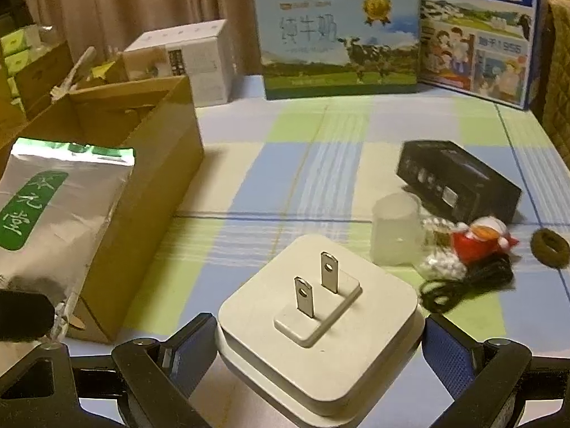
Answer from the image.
Which side edge, left or right, would the black box at 461,190 leave the frame through if it took the longest horizontal path out?
left

If the camera's far clipping plane were pulled steadily inward, which of the white square plug adapter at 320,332 or the frosted cup would get clipped first?
the frosted cup

Someone sees this photo directly on a screen. Which half, right or left, should they look at to find the black box at 461,190?
right

For an observer way out past the white square plug adapter and the frosted cup, facing the camera, which would be the background object, the white square plug adapter or the frosted cup?
the white square plug adapter

